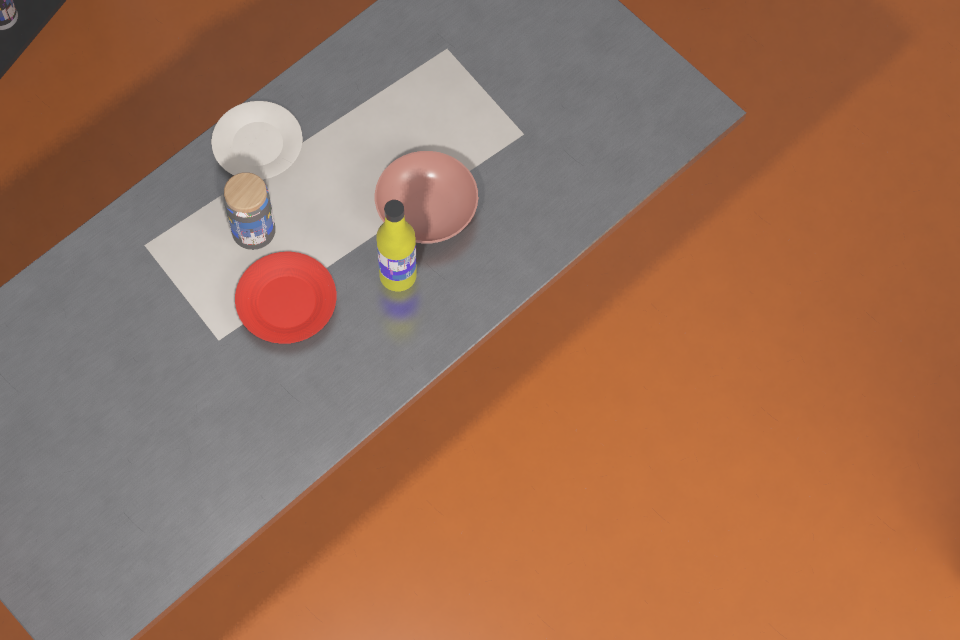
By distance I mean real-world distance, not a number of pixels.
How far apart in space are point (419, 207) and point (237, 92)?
98.5 centimetres

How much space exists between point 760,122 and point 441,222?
1.101 m

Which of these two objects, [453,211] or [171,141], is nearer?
[453,211]

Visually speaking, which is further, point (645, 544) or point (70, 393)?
point (645, 544)

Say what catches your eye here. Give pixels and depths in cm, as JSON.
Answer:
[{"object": "bottle", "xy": [396, 249], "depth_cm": 271.6}, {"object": "plate", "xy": [285, 297], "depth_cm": 283.6}]

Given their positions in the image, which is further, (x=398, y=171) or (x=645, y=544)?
(x=645, y=544)

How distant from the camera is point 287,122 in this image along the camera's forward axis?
295.7cm

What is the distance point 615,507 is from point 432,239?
79.2cm

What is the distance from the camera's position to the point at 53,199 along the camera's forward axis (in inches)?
143.23

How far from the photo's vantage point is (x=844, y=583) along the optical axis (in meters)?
3.337

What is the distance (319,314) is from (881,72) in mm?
1575

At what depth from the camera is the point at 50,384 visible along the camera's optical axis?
2773mm

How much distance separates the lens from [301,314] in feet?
9.267

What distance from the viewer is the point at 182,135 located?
3.704m

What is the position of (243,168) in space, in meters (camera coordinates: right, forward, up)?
(-0.391, 2.923, 0.250)

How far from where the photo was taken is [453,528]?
11.047 ft

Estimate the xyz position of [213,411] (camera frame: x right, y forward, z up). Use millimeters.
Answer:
(-416, 2759, -143)

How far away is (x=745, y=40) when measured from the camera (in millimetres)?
3824
